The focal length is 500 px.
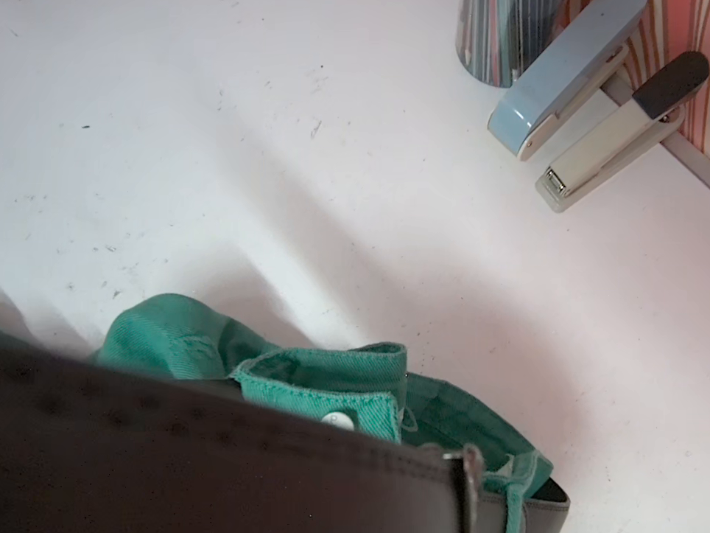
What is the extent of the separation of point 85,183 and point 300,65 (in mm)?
198

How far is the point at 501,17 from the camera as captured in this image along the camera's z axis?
396 millimetres

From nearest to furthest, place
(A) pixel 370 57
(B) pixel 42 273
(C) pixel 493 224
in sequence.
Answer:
(C) pixel 493 224
(B) pixel 42 273
(A) pixel 370 57

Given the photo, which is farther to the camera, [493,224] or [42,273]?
[42,273]

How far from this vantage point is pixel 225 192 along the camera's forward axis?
44.2 cm

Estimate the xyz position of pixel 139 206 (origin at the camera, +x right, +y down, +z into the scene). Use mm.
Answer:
(-165, -41, 447)

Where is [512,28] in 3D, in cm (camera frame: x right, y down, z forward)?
(12.8, -17.6, 40.1)

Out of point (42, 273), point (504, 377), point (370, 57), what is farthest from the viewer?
point (370, 57)

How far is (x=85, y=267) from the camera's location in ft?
1.43

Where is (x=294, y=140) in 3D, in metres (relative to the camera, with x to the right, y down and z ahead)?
(-0.045, -0.096, 0.451)

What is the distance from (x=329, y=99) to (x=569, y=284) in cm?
25.4

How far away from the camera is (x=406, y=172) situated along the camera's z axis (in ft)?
1.41

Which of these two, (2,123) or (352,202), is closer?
(352,202)

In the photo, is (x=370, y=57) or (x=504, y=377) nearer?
(x=504, y=377)

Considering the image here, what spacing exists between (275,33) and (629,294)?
0.38 metres

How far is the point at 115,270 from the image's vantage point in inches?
16.96

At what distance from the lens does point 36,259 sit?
442 mm

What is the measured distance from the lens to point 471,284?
390 mm

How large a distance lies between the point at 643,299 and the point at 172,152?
1.327 feet

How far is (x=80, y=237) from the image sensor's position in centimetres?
44.4

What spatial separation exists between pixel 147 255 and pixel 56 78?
0.579 ft

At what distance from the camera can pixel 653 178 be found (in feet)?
1.31

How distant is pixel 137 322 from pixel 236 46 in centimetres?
26.3
